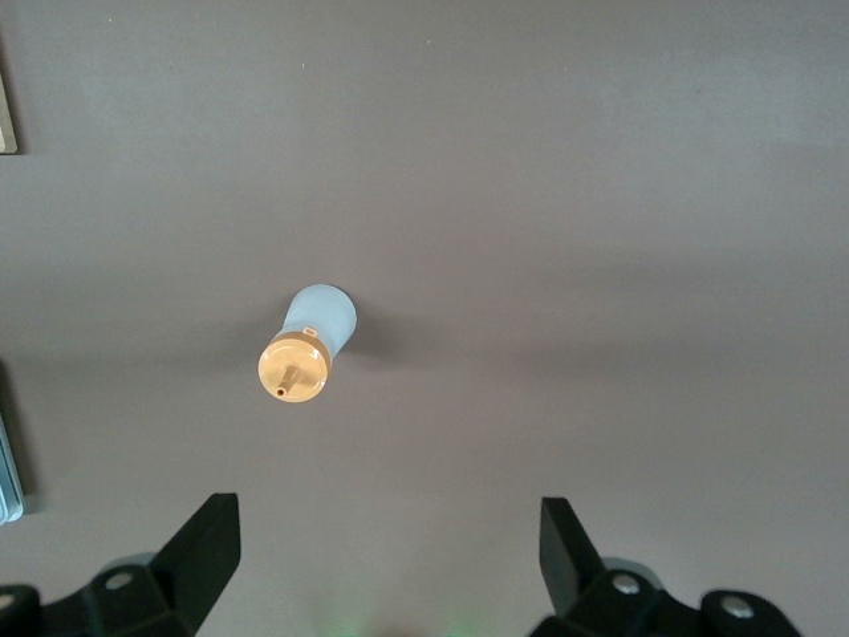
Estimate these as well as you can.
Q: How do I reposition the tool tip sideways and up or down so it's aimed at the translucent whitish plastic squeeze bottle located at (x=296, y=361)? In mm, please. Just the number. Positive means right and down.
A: (-87, -2)
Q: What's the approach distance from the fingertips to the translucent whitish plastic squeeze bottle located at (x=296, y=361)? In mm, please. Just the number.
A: 230
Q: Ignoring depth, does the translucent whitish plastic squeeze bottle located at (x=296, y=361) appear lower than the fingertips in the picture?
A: no
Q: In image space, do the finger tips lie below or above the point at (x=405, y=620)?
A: above
